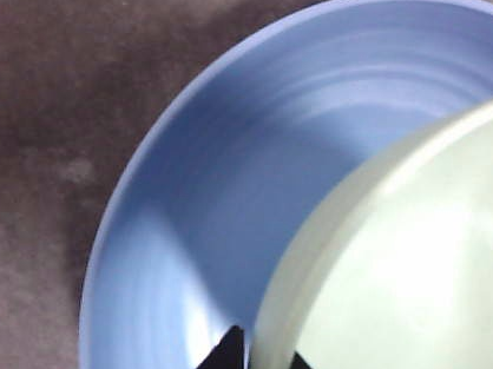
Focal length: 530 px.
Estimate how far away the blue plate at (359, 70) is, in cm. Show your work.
Physical span ≈ 15.0 cm
Opposite edges: (80, 320), (487, 3)
Span in pixels = √((487 − 80)² + (320 − 3)²) = 516 px
Depth = focal length × physical span / span in pixels = 530 × 15.0 / 516 = 15.4 cm
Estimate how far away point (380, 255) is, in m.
0.140
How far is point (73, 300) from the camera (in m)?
0.164
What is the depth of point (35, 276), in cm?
16.1
